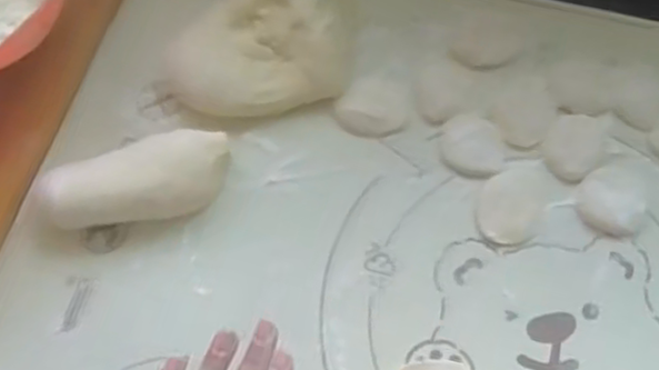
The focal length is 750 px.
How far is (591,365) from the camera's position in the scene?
0.455 metres

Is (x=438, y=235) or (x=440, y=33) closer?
(x=438, y=235)

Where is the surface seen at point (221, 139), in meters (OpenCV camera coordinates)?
(-0.067, -0.031, 0.501)

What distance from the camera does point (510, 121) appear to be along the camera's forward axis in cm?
50.8

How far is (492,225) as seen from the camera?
1.598 ft

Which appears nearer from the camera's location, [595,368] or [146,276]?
[595,368]

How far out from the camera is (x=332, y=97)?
1.719 ft

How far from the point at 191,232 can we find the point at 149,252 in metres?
0.028

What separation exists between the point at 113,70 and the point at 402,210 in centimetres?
23.0

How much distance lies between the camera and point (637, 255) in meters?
0.475

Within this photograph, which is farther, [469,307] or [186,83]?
[186,83]

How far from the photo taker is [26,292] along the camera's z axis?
50.7 cm

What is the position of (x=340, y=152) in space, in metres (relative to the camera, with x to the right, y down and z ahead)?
(0.009, -0.022, 0.515)

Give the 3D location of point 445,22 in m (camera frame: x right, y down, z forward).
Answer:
(0.086, -0.121, 0.546)

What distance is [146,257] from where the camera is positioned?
50.6cm

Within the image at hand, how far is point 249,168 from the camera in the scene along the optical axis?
20.27 inches

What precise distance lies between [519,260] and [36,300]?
0.987 feet

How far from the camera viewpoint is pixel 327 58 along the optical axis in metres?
0.521

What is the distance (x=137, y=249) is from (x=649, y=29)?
39.3 cm

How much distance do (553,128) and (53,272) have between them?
33.6 cm

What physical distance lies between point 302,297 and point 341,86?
0.475 ft
